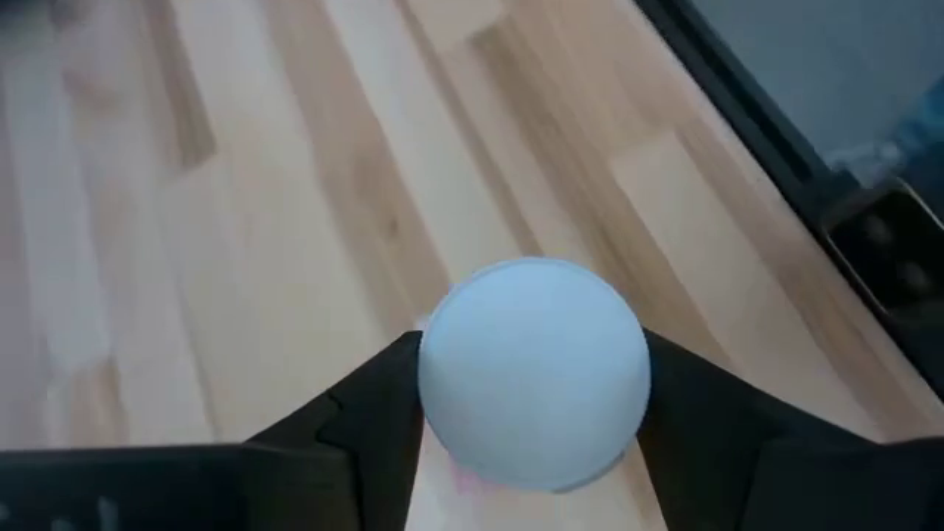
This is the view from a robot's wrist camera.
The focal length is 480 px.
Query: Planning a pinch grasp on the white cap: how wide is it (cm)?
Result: 4.3 cm.
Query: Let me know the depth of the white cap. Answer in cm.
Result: 8.7 cm.
